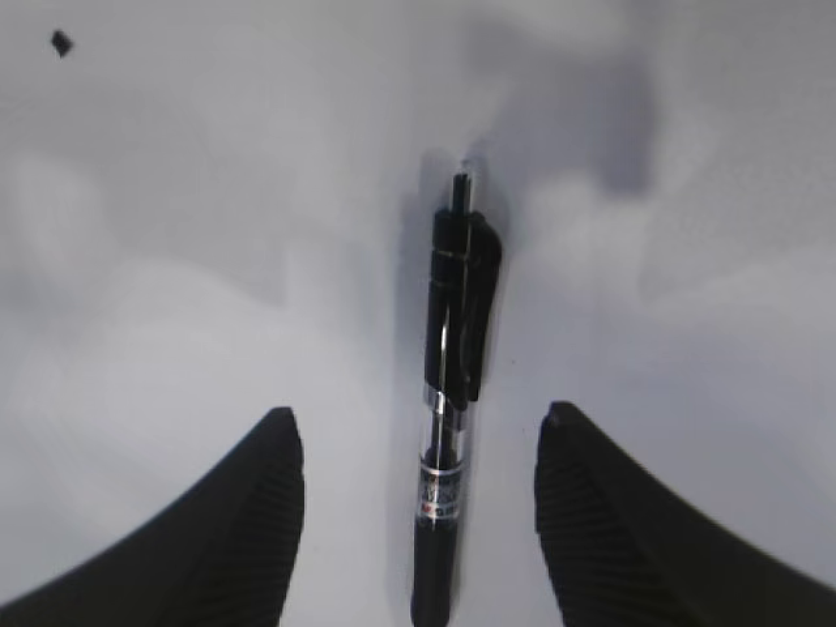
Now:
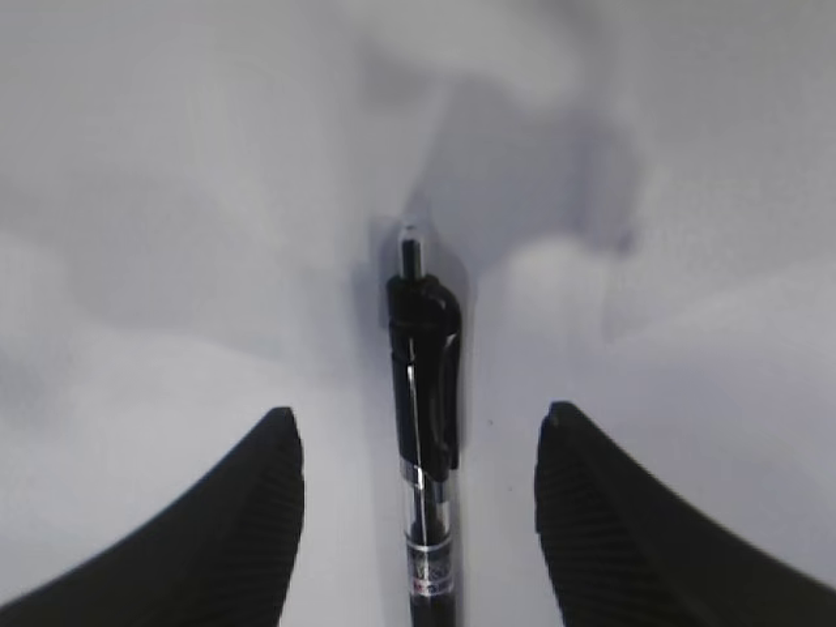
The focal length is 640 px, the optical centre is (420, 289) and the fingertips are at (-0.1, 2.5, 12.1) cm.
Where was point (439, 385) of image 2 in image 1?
[471, 319]
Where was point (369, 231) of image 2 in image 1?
[421, 165]
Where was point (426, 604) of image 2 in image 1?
[431, 526]
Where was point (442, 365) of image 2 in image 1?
[476, 299]
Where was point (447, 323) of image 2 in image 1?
[487, 259]
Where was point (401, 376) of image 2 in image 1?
[436, 305]
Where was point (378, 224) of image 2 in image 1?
[431, 157]
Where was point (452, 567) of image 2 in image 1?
[460, 494]
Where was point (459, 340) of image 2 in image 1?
[496, 277]
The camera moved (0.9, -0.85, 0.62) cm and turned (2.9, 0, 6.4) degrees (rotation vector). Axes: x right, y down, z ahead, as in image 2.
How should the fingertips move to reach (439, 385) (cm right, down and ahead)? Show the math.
Same point in image 1: (471, 319)
Lens distortion: small
Without the rotation = (471, 319) rotated by (-2.9, 0, -6.4) degrees = (476, 346)
Shift in y = 346 - 385 = -39 px
Pixels from centre = 346 - 289 = 57 px
Depth = (focal length × move down - pixels from centre × move ahead) / shift = (640 × (-0.85) - 57 × 0.62) / (-39) = (-544 - 35.34) / (-39) = -579.34 / (-39) = 14.9 cm
Right of the camera = (x - centre x) × depth / focal length = (439 - 420) × 14.9 / 640 = 0.4 cm
Down from the camera = (y - centre y) × depth / focal length = (385 - 289) × 14.9 / 640 = 2.2 cm
Offset = (right, down, depth) - fingertips = (0.4, 2.2, 14.9) - (-0.1, 2.5, 12.1) = (0.5, -0.3, 2.8) cm
Between the fingers? no
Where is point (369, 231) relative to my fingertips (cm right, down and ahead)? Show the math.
Same point in image 1: (421, 165)
Lens distortion: small
Without the rotation = (421, 165) rotated by (-2.9, 0, -6.4) degrees = (409, 199)
Shift in x = 409 - 369 = 40 px
Pixels from centre = 409 - 420 = -11 px
Depth = (focal length × move right - pixels from centre × move ahead) / shift = (640 × 0.9 - (-11) × 0.62) / 40 = (576 - (-6.82)) / 40 = 582.82 / 40 = 14.6 cm
Right of the camera = (x - centre x) × depth / focal length = (369 - 420) × 14.6 / 640 = -1.2 cm
Down from the camera = (y - centre y) × depth / focal length = (231 - 289) × 14.6 / 640 = -1.3 cm
Offset = (right, down, depth) - fingertips = (-1.2, -1.3, 14.6) - (-0.1, 2.5, 12.1) = (-1.1, -3.8, 2.5) cm
Between the fingers? no
